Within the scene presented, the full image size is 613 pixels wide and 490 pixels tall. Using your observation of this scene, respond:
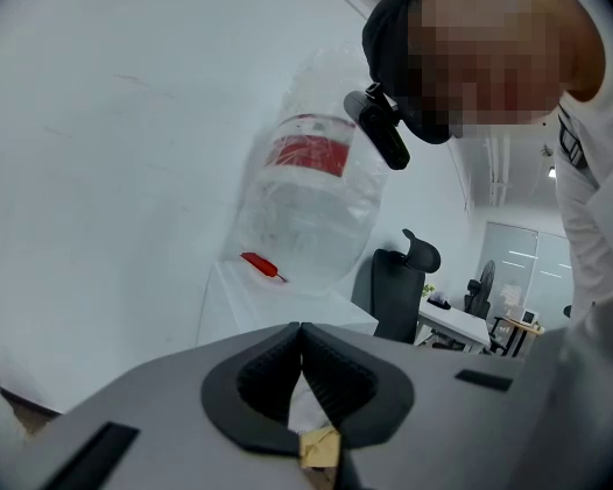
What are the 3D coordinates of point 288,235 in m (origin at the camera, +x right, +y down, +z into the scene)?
(-0.024, -0.012, 0.230)

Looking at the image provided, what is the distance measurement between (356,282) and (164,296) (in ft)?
1.851

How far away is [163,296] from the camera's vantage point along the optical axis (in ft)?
0.964

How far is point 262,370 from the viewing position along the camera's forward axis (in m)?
0.070

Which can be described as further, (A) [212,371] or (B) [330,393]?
(B) [330,393]

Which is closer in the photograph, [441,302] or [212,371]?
[212,371]

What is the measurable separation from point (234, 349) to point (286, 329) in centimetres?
3.4

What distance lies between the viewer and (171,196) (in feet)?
0.895

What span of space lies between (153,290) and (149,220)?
0.143m

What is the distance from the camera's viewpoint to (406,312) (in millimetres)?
699

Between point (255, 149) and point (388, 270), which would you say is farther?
point (388, 270)

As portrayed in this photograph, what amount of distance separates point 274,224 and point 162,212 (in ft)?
0.769

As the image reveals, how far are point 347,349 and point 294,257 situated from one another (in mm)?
172

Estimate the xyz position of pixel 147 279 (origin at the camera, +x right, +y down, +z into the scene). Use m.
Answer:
(-0.315, 0.073, 0.272)

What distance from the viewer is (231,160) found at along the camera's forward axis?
12.62 inches

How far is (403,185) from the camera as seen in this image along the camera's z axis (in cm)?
73.4

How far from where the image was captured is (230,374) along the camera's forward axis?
0.054 meters

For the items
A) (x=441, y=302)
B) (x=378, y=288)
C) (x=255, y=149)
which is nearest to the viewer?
(x=255, y=149)

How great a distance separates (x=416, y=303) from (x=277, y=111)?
3.014 feet

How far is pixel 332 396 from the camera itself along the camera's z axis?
77 millimetres

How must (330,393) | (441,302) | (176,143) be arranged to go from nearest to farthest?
(330,393), (176,143), (441,302)

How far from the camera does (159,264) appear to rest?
0.281 meters

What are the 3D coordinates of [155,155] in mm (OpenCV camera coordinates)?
(-280, -167, 240)
